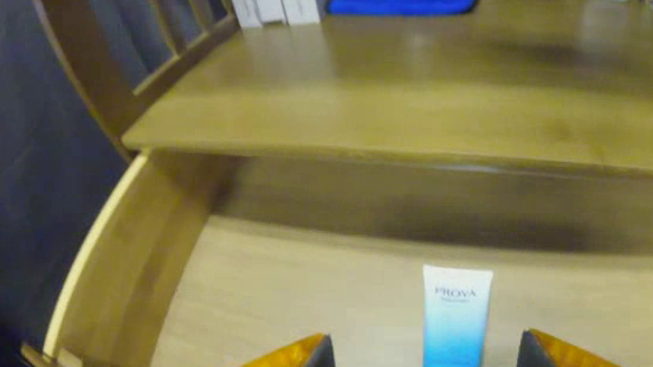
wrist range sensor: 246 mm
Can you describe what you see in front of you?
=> I see an open wooden drawer holding a white and blue tube, beneath a wooden top with a blue item and some white objects at the back, and the tips of my gripper at the bottom edge.
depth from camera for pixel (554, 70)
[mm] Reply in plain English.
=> The z-distance from the camera to pixel (554, 70) is 205 millimetres.
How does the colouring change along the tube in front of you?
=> It fades from white at the top to blue lower down.
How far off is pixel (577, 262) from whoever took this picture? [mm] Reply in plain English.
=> From the viewpoint of this photo, pixel (577, 262) is 224 millimetres away.
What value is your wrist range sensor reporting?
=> 246 mm
